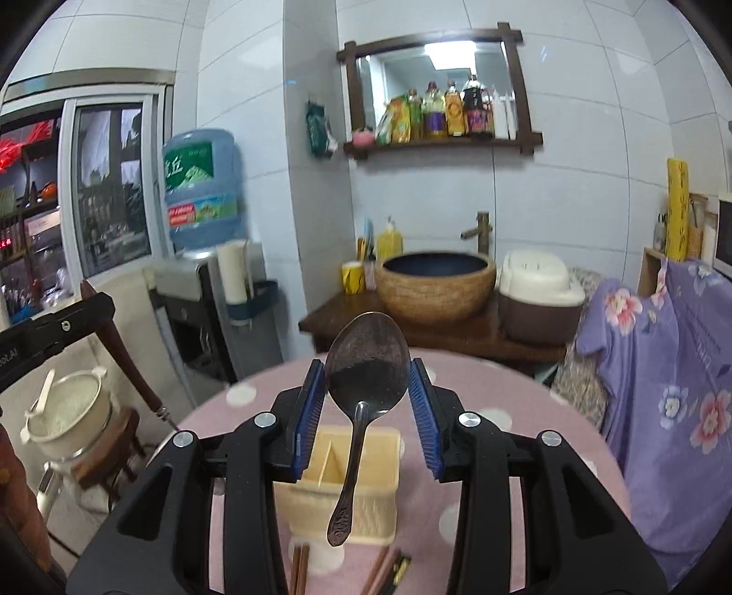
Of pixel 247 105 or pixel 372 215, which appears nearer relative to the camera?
pixel 247 105

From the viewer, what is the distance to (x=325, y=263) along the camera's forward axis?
1008mm

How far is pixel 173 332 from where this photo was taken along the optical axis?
33.77 inches

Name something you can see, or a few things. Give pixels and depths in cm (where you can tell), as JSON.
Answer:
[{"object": "basin", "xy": [437, 283], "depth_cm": 69.0}, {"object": "pink dotted table", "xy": [483, 408]}, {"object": "cream pot", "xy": [69, 412]}, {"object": "water dispenser", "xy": [206, 283]}, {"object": "rice cooker", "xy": [540, 297], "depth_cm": 53.5}, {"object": "all-metal spoon", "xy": [366, 366], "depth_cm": 11.8}]

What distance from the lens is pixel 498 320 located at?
2.453 feet

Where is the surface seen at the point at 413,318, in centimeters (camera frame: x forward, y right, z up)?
(77.2, 12.8, -6.3)

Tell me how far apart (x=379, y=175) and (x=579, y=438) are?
1.081m

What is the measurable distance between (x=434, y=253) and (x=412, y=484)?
2.654ft

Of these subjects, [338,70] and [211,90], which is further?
[338,70]

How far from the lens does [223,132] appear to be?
2.269ft

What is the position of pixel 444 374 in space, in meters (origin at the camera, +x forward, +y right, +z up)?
(0.557, 0.162, -0.164)

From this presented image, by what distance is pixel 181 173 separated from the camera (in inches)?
25.39

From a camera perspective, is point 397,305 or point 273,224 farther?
point 273,224

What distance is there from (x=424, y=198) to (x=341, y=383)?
1.030 m

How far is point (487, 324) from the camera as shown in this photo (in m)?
0.736

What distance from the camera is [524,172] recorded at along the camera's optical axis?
0.842 meters

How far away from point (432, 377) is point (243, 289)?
551 millimetres

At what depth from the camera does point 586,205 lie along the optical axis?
776mm
